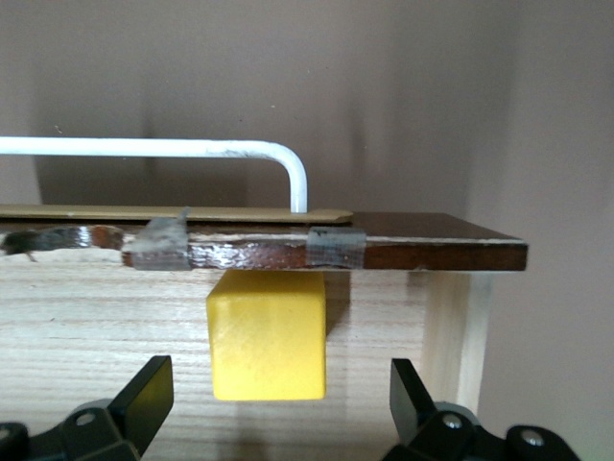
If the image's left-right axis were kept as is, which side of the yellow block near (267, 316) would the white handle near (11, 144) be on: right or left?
left
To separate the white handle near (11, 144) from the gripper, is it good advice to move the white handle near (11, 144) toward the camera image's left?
yes
